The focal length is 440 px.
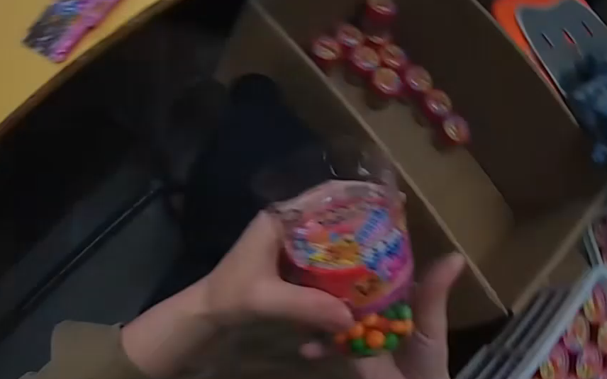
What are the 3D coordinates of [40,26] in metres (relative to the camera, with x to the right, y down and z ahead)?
(-0.291, -0.199, 0.409)

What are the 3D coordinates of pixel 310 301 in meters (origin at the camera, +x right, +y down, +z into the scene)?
(0.004, 0.056, 0.214)

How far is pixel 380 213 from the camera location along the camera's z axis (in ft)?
0.66

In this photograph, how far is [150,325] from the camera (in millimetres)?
277

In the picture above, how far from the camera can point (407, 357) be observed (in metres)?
0.28

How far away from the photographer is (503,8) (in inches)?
32.17

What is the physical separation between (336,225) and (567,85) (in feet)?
2.67

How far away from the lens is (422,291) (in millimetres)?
246

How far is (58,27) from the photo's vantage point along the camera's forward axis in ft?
1.35

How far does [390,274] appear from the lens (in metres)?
0.22

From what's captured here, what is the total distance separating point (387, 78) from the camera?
2.948 ft

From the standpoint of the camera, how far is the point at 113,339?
0.927ft

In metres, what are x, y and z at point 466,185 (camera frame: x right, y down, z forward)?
(0.363, -0.017, 0.931)

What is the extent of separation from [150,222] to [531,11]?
98.2 centimetres
